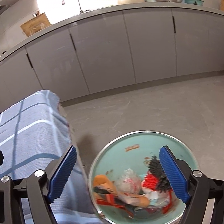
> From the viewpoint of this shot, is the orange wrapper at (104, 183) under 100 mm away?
Nope.
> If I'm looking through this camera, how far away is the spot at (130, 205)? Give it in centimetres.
24.4 cm.
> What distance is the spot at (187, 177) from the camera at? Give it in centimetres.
6.6 cm.
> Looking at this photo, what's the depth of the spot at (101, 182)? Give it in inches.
8.8 in.
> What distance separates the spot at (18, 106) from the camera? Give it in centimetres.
36.0 cm.
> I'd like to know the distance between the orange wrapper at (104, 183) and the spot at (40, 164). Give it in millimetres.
120 mm.
